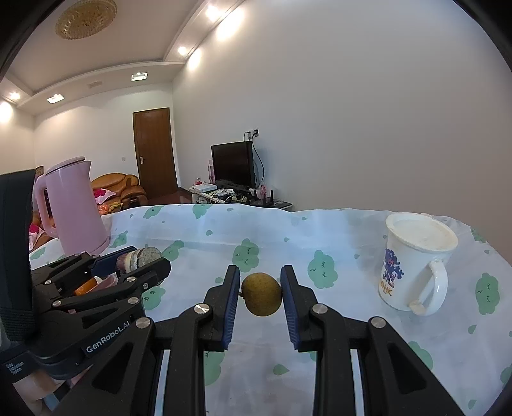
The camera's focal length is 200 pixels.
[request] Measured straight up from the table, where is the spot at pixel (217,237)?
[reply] 19 mm
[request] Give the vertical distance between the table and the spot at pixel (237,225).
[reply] 37 mm
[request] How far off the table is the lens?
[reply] 177 mm
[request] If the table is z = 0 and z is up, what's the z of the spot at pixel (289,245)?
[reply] 21 mm
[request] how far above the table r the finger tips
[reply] 93 mm
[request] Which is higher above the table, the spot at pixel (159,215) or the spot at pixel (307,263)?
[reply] the spot at pixel (159,215)
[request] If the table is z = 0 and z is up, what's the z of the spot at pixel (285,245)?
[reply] 20 mm
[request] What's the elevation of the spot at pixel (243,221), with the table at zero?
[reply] 43 mm
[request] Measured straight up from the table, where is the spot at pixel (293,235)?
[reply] 33 mm
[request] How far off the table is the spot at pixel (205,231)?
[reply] 26 mm
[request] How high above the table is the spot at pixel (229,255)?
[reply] 0 mm
